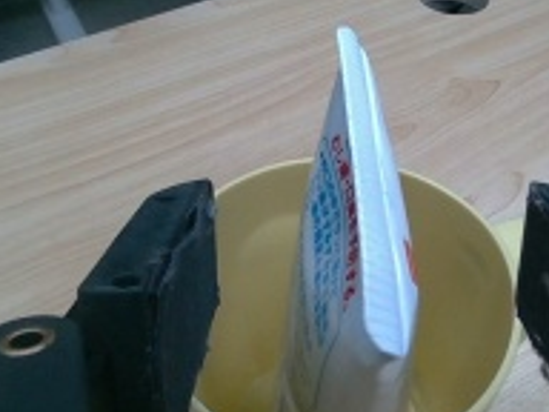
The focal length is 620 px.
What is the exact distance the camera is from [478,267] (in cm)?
16.4

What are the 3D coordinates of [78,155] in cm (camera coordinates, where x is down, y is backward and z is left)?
(-2.6, -32.5, 10.0)

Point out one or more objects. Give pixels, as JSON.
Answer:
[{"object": "tube", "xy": [353, 227]}]

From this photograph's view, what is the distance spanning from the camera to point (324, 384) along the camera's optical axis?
102 mm

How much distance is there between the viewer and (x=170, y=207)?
92 millimetres

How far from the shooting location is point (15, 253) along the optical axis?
0.932ft

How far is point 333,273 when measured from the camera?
9.9 centimetres

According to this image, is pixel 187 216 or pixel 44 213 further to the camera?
pixel 44 213

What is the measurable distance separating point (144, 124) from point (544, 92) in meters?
0.227

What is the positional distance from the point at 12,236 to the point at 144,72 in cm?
13.0

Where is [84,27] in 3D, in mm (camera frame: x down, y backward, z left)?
(-446, -1565, 472)

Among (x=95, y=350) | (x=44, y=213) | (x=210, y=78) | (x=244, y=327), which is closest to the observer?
(x=95, y=350)

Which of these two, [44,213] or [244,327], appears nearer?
[244,327]

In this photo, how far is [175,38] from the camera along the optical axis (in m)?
0.395

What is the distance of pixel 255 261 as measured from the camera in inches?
7.50

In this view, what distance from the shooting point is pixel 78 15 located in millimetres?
1599

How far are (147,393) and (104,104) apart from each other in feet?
0.982

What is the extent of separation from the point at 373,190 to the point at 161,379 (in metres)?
0.038
